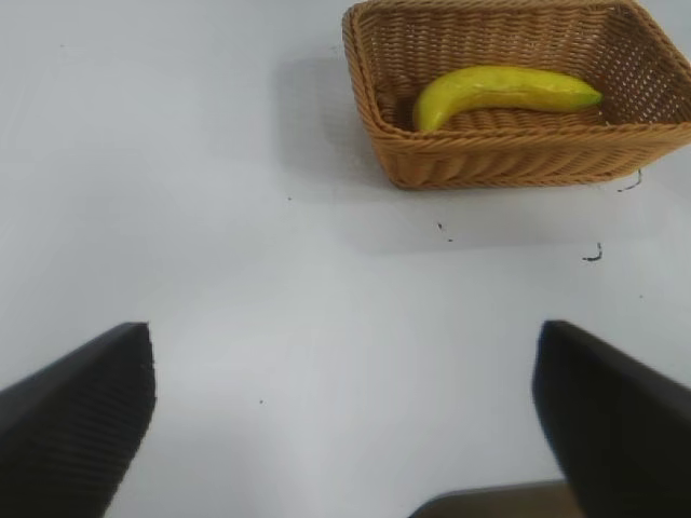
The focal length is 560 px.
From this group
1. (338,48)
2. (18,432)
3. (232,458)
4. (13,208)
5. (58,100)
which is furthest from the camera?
(338,48)

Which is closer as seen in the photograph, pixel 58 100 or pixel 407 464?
pixel 407 464

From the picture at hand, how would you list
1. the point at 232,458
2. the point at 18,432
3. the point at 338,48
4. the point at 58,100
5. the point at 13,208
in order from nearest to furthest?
the point at 18,432
the point at 232,458
the point at 13,208
the point at 58,100
the point at 338,48

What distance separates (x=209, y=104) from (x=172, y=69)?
2.06 inches

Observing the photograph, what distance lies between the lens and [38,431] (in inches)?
3.22

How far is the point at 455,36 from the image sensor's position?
440 millimetres

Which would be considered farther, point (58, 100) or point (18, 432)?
point (58, 100)

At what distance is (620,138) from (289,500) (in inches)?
11.20

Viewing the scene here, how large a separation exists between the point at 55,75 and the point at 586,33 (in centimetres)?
42.6

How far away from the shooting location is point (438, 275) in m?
0.362

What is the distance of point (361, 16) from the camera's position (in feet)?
1.344

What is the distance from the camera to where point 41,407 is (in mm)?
83

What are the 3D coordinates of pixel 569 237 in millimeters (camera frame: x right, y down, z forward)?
(150, -5, 387)

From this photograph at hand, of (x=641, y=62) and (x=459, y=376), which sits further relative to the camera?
(x=641, y=62)

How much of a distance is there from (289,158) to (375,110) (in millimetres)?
95

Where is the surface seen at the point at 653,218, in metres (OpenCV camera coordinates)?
(0.217, -0.019, 0.404)

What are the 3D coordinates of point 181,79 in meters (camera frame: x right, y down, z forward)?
(-0.139, -0.135, 0.457)

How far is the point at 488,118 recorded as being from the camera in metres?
0.433

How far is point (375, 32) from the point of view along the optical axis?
42.7cm

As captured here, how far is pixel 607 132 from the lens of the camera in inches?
13.46

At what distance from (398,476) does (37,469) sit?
0.773 feet

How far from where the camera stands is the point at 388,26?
42.6 centimetres

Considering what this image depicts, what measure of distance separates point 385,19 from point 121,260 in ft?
0.845
